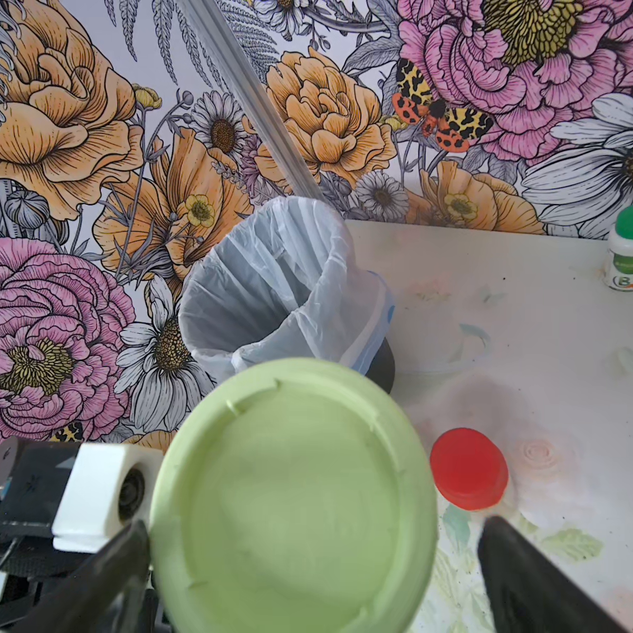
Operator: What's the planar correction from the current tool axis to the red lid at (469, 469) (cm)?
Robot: Shift 14.7 centimetres to the right and 17.5 centimetres down.
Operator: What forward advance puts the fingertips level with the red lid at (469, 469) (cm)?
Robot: Roughly 18.9 centimetres ahead of the tips.
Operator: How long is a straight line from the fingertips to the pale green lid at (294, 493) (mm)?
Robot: 12 millimetres.
